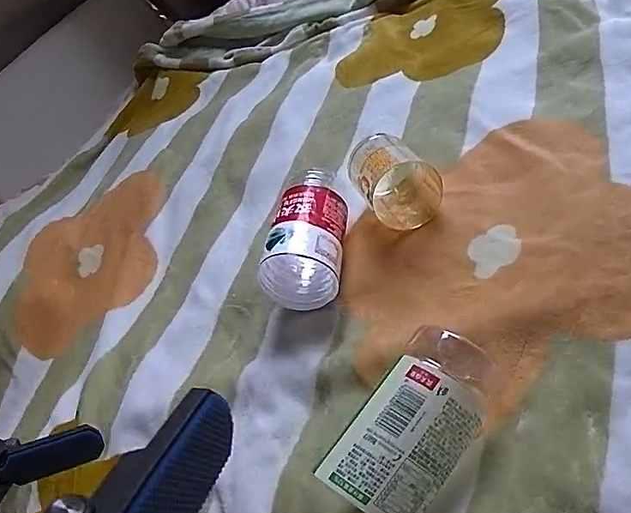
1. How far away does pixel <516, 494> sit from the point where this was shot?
9.3 inches
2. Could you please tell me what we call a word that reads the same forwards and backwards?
A palindrome
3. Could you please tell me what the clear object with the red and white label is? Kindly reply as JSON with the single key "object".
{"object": "plastic bottle"}
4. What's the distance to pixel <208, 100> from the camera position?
32.6 inches
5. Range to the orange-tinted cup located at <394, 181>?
15.8 inches
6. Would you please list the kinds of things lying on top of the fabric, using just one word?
Containers
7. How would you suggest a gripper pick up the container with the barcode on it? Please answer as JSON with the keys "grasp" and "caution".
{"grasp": "close the jaws gently across the sides of its body", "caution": "avoid squeezing hard, as thin plastic could crumple, and avoid pinching the fabric underneath"}
